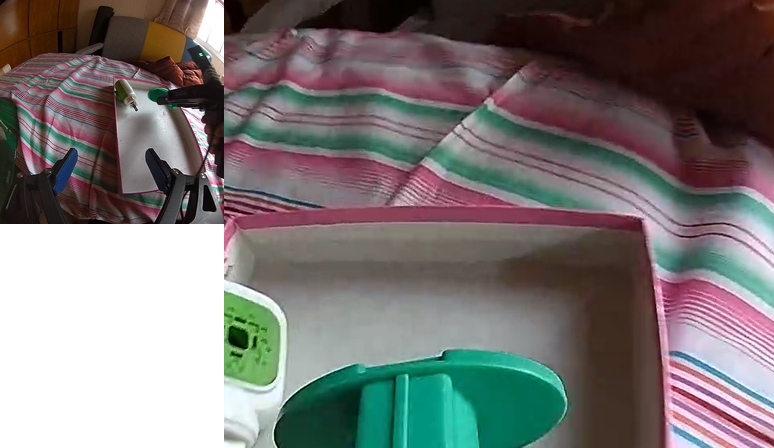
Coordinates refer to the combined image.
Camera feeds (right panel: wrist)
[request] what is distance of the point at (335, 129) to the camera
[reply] 0.312 metres.
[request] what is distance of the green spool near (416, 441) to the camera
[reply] 0.088 metres.
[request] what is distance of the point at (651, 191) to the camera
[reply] 0.256 metres.
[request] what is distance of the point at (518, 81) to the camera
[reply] 0.323 metres.
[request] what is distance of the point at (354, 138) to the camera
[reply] 0.297 metres.
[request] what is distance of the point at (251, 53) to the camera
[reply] 0.419 metres.
